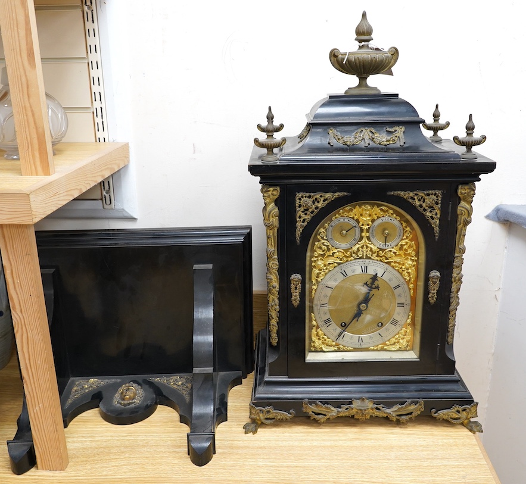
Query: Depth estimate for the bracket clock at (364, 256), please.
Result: Looks like 1.342m.
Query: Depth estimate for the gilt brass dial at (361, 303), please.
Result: Looks like 1.366m.
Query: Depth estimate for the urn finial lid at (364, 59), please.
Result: Looks like 1.287m.
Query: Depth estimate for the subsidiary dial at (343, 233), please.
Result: Looks like 1.331m.
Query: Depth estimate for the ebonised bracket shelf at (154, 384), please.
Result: Looks like 1.488m.
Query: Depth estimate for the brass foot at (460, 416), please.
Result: Looks like 1.375m.
